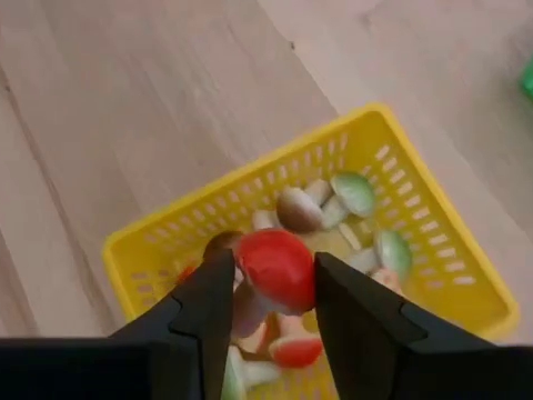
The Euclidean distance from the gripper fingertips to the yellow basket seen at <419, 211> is 9.9 cm.
